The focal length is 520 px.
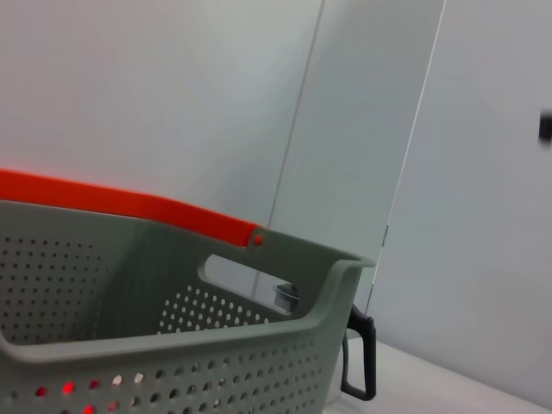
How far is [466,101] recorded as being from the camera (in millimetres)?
922

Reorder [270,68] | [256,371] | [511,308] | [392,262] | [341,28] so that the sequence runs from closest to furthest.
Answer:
[256,371], [270,68], [341,28], [511,308], [392,262]

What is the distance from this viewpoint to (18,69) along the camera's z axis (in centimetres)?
40.1

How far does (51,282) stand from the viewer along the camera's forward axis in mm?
446

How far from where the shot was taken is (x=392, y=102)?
872mm

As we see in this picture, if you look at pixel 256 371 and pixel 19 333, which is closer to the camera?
pixel 256 371

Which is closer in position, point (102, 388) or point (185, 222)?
point (102, 388)

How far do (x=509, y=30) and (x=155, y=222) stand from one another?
28.05 inches

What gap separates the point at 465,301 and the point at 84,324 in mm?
653

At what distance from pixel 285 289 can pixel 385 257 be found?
0.413 m

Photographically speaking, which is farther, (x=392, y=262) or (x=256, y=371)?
(x=392, y=262)

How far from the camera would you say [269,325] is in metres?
0.272

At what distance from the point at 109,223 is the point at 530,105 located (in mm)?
711

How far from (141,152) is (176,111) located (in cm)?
5.5

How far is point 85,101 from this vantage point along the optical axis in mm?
447

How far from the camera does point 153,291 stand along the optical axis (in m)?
0.498

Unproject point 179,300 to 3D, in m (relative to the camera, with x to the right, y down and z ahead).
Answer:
(-0.085, 0.084, 0.489)

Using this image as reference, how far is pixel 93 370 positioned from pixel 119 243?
303 millimetres

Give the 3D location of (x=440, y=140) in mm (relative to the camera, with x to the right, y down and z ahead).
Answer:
(302, -126, 942)

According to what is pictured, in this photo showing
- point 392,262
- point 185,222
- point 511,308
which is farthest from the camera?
point 392,262

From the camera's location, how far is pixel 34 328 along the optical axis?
0.443 m

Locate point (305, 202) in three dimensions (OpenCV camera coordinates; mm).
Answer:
(49, -12, 730)

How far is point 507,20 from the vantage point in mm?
893
